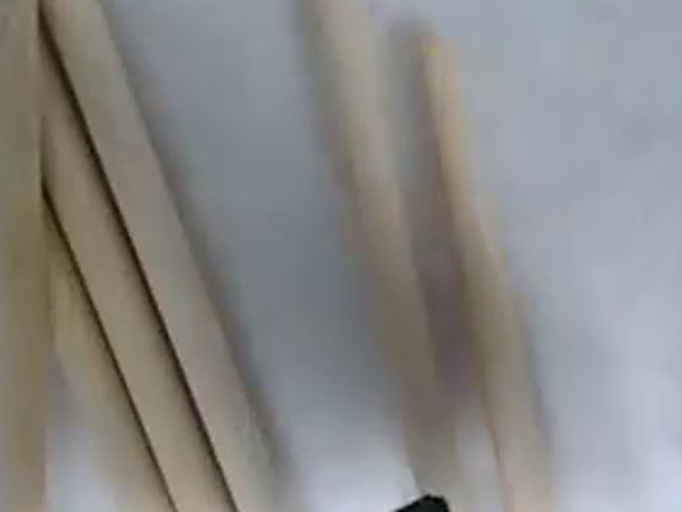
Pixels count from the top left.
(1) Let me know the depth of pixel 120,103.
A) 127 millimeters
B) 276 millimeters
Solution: A) 127 millimeters
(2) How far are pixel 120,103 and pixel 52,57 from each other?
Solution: 9 millimeters
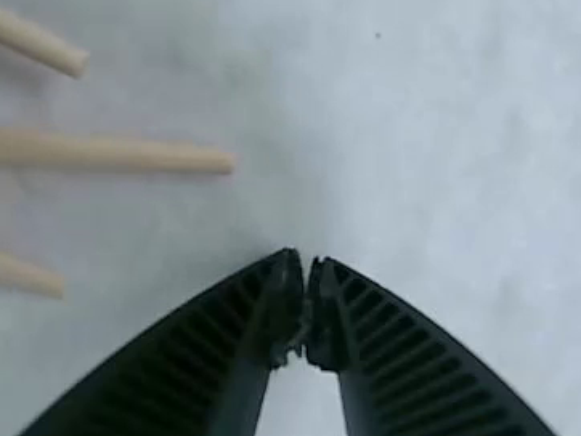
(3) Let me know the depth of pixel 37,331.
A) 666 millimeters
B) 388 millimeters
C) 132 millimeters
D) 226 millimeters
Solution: C) 132 millimeters
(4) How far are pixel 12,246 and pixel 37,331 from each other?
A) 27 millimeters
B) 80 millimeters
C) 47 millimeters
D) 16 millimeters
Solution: D) 16 millimeters
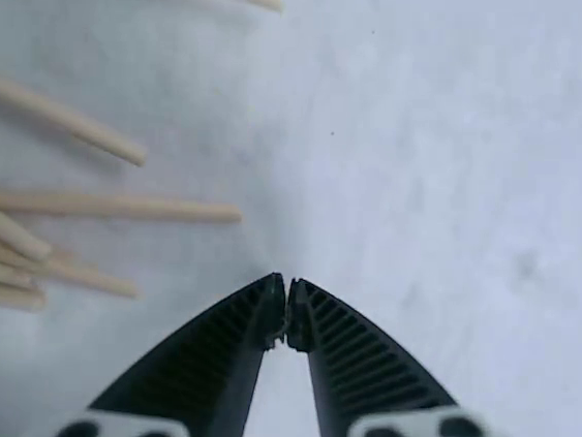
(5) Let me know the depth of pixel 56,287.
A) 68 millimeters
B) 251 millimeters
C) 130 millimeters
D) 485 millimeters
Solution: C) 130 millimeters
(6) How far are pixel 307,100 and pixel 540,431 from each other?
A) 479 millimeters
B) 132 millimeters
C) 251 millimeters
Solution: B) 132 millimeters
